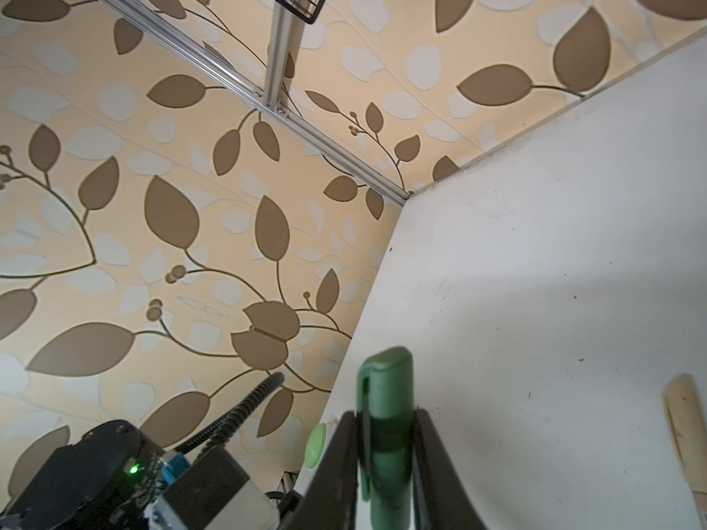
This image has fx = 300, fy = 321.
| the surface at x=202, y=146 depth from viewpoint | 72.7 centimeters |
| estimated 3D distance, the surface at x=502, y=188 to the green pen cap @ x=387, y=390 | 46.1 centimeters |
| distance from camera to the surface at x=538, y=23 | 34.9 centimeters |
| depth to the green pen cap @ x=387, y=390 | 7.9 centimeters |
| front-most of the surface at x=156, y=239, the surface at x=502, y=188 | the surface at x=502, y=188 |
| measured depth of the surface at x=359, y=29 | 48.0 centimeters |
